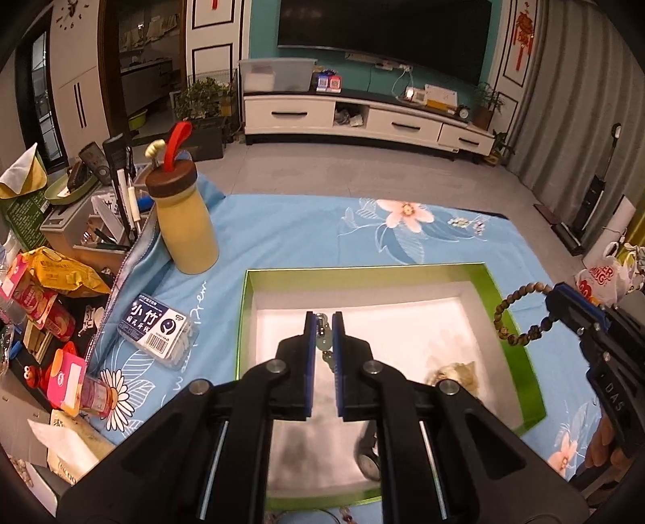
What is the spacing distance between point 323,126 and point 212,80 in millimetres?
880

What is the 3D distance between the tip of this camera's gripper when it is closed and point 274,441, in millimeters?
151

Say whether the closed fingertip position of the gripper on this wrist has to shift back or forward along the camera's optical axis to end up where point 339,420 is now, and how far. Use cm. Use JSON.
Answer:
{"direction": "forward", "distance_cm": 6.6}

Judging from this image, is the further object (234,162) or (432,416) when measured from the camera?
(234,162)

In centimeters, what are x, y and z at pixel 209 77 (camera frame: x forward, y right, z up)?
(134.5, -83.8, 132.3)

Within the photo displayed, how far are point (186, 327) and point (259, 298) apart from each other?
86 mm

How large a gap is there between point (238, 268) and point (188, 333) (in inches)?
4.40

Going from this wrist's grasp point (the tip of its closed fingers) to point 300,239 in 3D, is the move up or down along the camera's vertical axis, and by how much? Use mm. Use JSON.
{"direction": "up", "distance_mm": 58}

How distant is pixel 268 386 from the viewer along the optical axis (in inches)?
2.64

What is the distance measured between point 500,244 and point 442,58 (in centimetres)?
186.7

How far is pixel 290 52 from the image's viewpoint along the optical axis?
4.371ft

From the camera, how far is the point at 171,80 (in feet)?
7.625

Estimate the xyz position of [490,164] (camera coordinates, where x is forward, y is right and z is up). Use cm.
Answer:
(194.8, 169.6, 91.7)

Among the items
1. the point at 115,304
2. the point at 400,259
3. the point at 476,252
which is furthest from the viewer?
the point at 476,252

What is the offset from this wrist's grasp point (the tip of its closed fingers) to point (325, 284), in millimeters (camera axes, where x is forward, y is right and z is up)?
(116, 4, 5)

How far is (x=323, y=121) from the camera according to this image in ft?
4.939

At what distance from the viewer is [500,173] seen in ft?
6.292

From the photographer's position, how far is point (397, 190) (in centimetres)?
136.6

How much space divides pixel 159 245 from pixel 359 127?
1655mm

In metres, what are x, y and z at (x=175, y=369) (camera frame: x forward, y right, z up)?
(0.209, -0.156, -0.121)

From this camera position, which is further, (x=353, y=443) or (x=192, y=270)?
(x=192, y=270)

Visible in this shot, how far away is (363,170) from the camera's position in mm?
1479

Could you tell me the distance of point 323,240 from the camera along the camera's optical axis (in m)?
0.362

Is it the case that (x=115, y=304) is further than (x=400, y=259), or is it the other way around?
(x=400, y=259)

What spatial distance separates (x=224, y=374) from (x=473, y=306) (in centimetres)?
30.6

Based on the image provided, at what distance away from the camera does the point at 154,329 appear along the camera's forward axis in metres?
0.206

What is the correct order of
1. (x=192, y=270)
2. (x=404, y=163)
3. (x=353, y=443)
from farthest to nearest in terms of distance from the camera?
(x=404, y=163), (x=192, y=270), (x=353, y=443)
